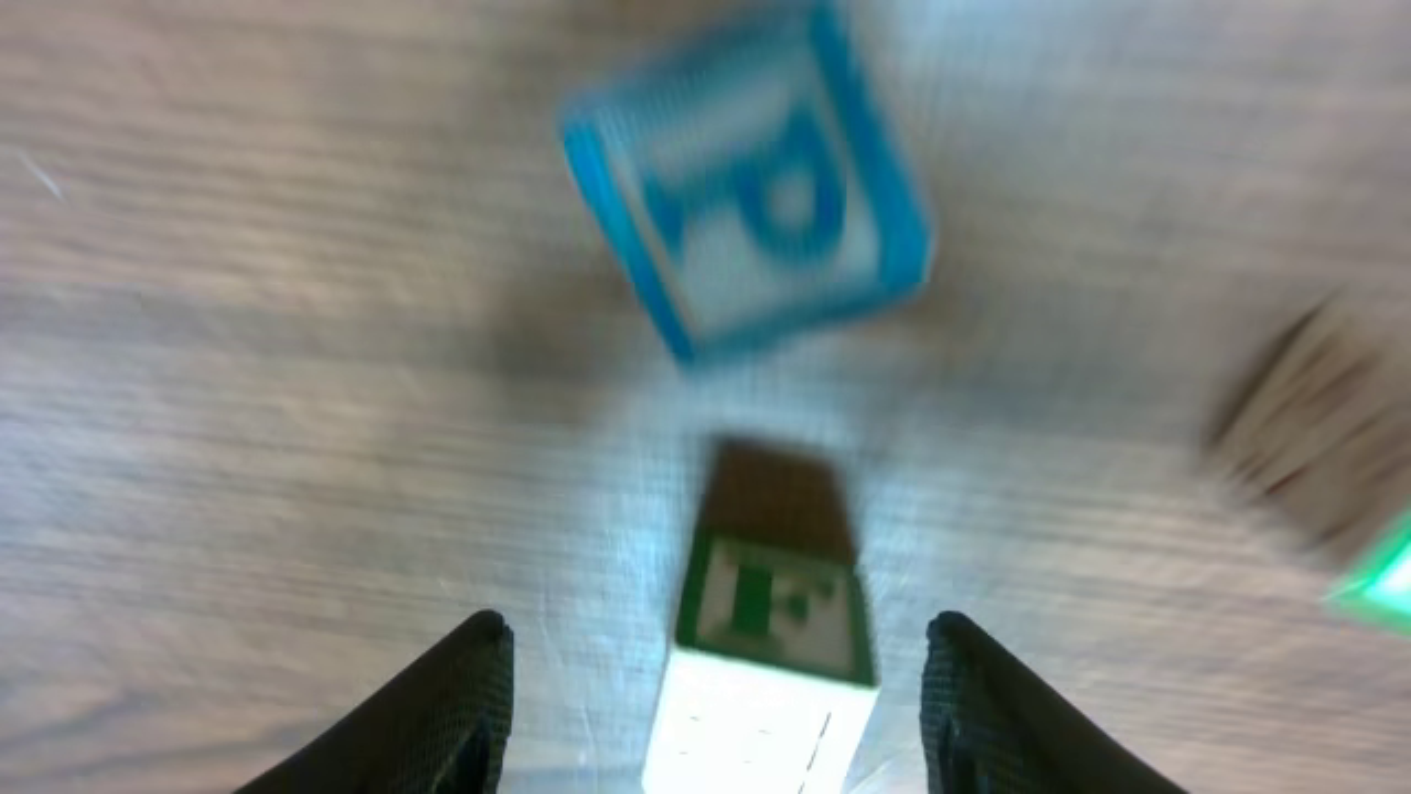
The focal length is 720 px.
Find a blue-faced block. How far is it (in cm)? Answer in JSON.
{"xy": [733, 153], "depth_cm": 6.8}
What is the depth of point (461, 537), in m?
0.126
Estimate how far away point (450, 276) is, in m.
0.107
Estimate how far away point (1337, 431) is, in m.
0.089
